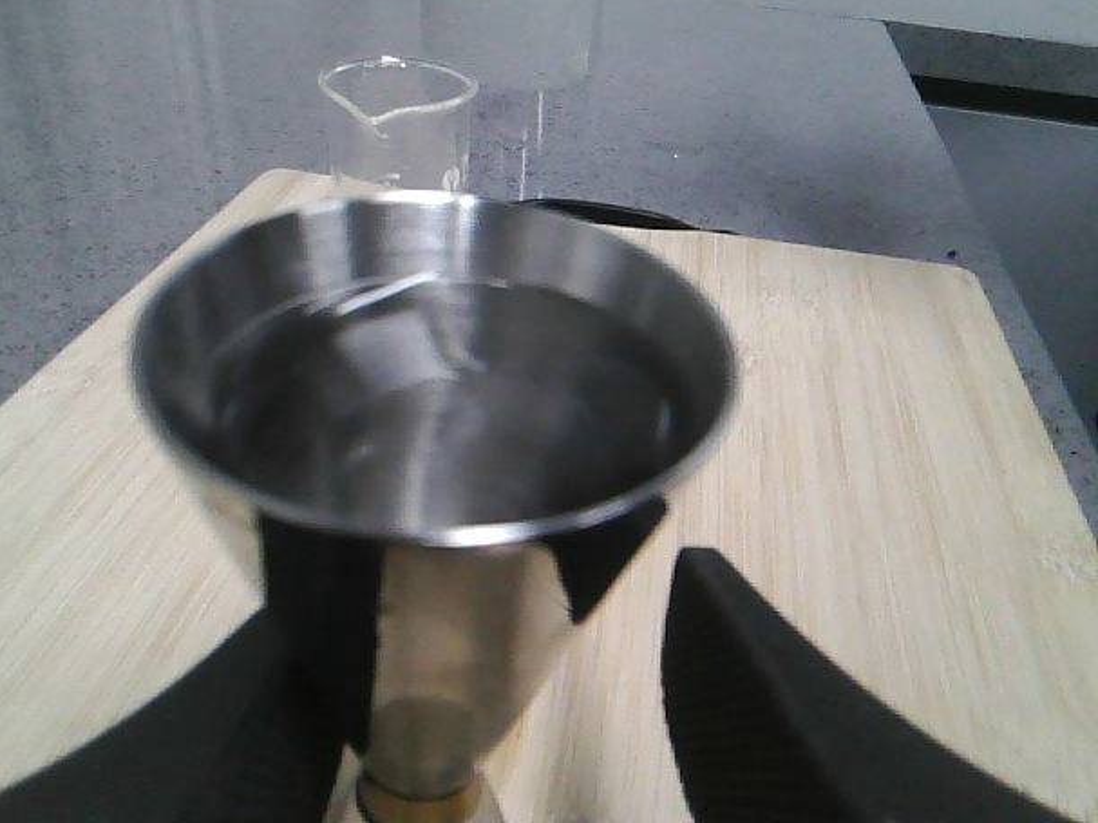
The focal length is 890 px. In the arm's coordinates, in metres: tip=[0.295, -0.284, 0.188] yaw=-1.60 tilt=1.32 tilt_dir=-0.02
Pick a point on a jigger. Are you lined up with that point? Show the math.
Jigger: at (433, 391)
Where the gripper would land if lowered straight down: (517, 606)
Error right in the picture ~ -0.011 m
Error up in the picture ~ 0.008 m
Picture right, in the arm's axes = (cos(yaw), sin(yaw)) = (cos(-1.60), sin(-1.60)) = (-0.029, -1.000)
Picture up, in the arm's axes = (-sin(yaw), cos(yaw)) = (1.000, -0.029)
Move = error right * picture right + error up * picture up = -0.011 * (-0.029, -1.000) + 0.008 * (1.000, -0.029) = (0.008, 0.011) m
Goal = tip + move = (0.295, -0.284) + (0.008, 0.011) = (0.303, -0.273) m
Length of the move = sqrt(0.008**2 + 0.011**2) = 0.014 m
Lined up (within 0.02 m)? 0.014 < 0.02, so yes
